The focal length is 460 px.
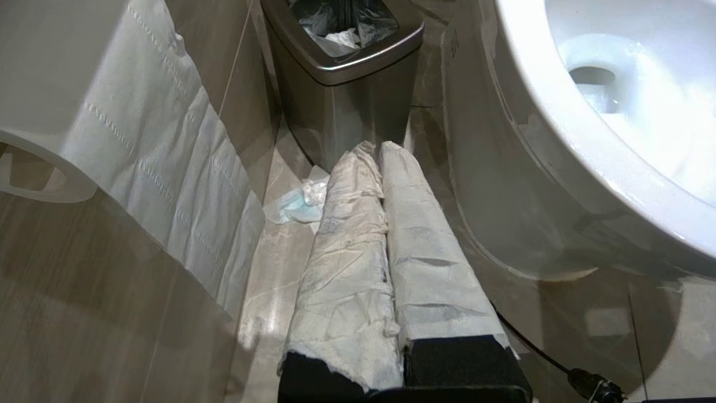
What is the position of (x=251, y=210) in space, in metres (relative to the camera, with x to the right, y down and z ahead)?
(-0.098, 0.007, 0.415)

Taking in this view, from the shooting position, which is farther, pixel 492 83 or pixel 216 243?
pixel 492 83

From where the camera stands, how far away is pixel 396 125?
769 millimetres

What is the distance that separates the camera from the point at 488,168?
741mm

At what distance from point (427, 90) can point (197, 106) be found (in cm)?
75.9

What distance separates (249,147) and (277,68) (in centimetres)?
13.3

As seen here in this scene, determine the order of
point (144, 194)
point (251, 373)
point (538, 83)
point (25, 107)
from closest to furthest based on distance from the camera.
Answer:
point (25, 107) < point (144, 194) < point (538, 83) < point (251, 373)

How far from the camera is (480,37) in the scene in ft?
1.773

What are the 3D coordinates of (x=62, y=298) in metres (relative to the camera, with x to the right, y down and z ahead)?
(-0.207, 0.068, 0.311)

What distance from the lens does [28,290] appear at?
0.908 feet

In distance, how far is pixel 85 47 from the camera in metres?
0.181

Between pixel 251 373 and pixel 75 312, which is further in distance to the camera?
pixel 251 373

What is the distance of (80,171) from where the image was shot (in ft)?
0.570

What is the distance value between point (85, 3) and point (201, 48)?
335mm

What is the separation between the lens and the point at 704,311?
30.05 inches

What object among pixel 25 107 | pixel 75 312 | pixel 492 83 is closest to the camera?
pixel 25 107

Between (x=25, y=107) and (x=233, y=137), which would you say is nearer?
(x=25, y=107)

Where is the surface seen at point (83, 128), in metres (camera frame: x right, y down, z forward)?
(-0.109, -0.029, 0.174)

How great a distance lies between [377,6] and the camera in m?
0.674

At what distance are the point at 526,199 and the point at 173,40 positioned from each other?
54.2 cm

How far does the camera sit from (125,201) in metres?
0.207

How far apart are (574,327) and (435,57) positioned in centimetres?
60.6

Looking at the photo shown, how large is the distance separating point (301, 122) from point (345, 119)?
123 millimetres
